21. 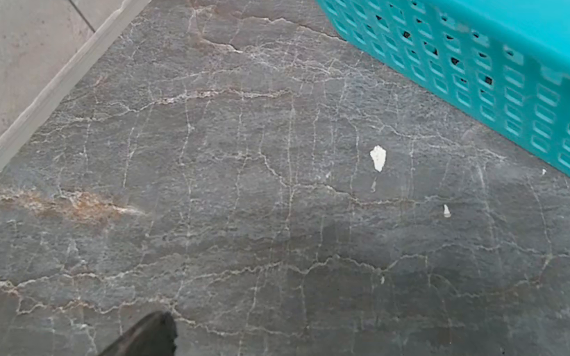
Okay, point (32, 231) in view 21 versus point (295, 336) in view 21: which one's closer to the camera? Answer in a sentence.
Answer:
Point (295, 336) in view 21 is nearer the lens.
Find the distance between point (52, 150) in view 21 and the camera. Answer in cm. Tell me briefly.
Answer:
About 22.9 cm from the camera.
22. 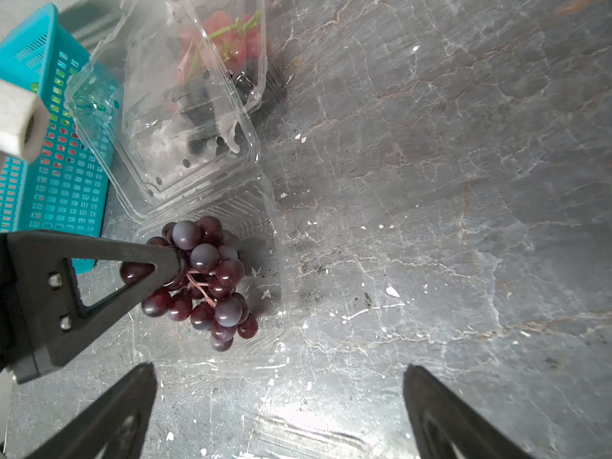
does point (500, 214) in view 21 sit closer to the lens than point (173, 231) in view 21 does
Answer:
Yes
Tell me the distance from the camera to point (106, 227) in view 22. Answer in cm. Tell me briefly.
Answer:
About 36.7 cm.
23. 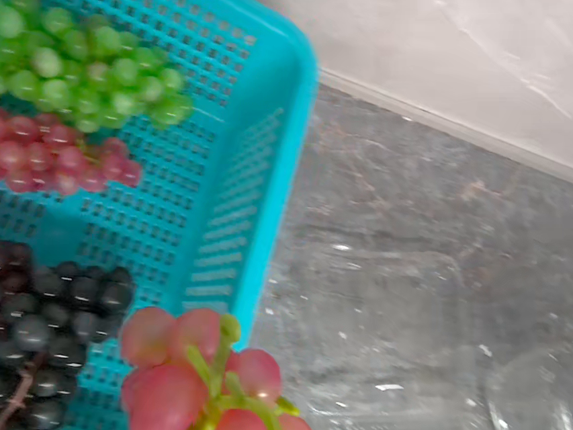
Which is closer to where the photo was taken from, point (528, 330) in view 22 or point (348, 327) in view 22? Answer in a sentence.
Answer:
The nearer one is point (528, 330) in view 22.
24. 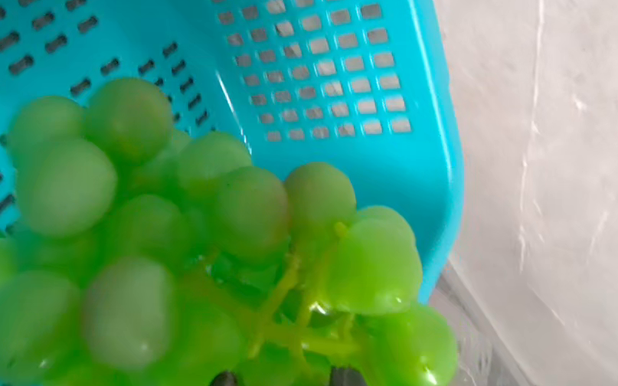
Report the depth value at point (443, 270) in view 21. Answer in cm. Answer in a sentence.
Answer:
I'd estimate 15.9 cm.
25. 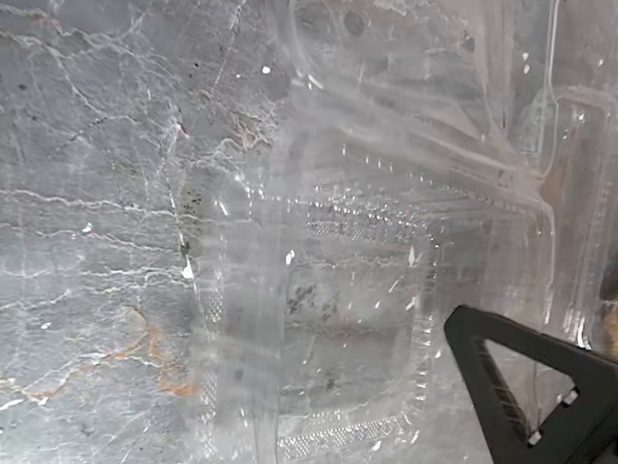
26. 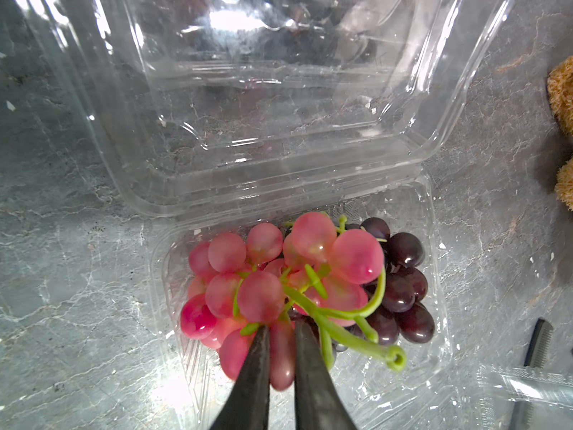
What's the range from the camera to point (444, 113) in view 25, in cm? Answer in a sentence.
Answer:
That's 27.6 cm.
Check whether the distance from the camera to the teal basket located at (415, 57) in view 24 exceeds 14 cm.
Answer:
Yes
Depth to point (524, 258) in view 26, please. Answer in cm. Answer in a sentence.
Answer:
I'd say 29.7 cm.
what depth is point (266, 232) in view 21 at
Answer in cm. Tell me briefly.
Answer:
18.4 cm from the camera.
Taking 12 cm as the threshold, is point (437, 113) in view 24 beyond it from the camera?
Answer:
Yes
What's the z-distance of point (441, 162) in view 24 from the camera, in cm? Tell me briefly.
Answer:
23.5 cm or so.
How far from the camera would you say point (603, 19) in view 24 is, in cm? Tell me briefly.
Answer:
23.5 cm from the camera.
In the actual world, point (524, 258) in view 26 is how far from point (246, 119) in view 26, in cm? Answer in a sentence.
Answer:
They're about 35.9 cm apart.
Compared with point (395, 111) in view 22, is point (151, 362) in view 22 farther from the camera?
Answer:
Yes
